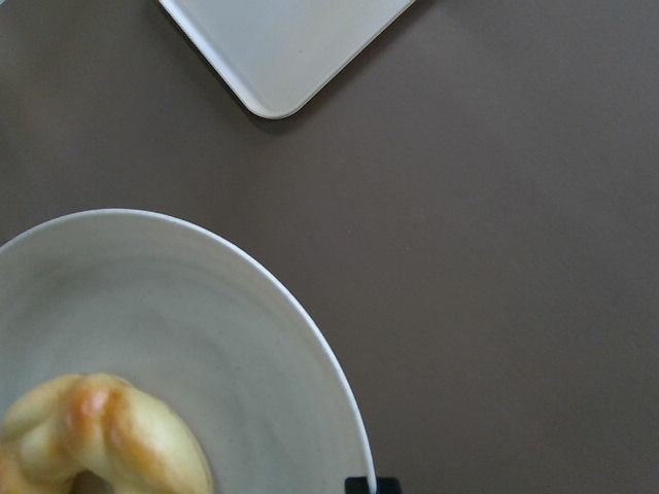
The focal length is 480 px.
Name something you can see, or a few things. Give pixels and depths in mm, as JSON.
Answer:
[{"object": "donut", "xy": [104, 437], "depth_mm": 176}]

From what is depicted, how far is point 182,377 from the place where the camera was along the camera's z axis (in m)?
0.20

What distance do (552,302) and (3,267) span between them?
32.9 centimetres

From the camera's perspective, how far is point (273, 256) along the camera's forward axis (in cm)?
40.4

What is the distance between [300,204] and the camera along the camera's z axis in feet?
1.32

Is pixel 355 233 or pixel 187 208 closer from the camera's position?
pixel 355 233

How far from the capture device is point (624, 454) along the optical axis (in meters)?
0.32

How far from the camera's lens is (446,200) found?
369mm

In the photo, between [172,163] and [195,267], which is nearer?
[195,267]

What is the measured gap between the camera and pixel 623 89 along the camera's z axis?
34.1 centimetres

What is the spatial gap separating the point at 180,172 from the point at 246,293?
28.9cm

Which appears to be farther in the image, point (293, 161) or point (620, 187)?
point (293, 161)

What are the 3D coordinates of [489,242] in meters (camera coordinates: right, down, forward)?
(0.119, -0.002, 0.357)

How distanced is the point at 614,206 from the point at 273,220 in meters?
0.26

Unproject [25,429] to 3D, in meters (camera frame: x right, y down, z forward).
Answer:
(-0.121, 0.073, 0.187)

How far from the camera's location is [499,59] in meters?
0.37

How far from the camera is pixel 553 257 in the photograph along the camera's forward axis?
1.128ft

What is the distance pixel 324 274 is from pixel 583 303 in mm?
192
